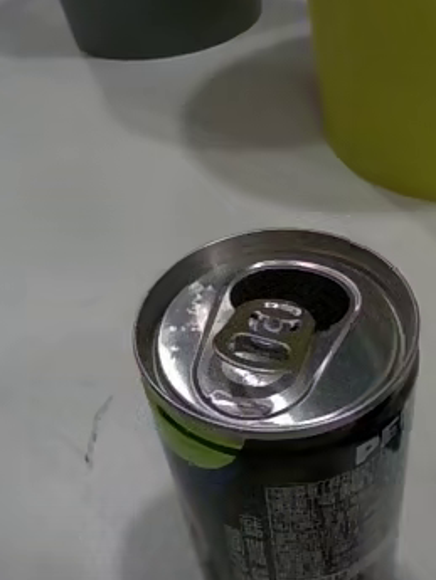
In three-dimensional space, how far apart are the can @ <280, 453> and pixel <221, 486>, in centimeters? approx. 1.6 centimeters
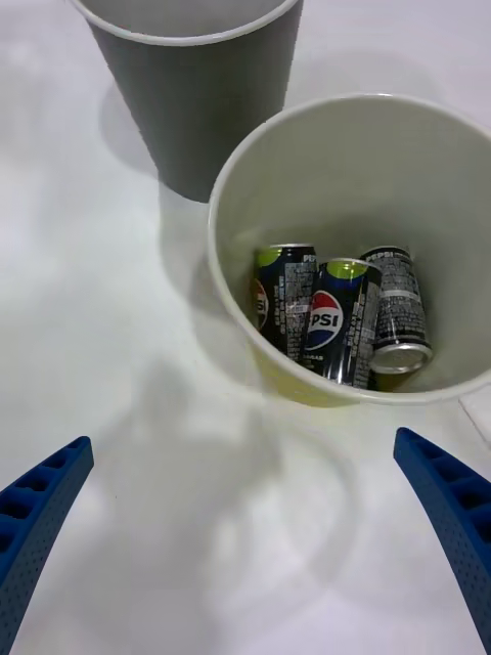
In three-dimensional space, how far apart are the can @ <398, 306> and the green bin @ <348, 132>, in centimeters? approx. 13.9 centimeters
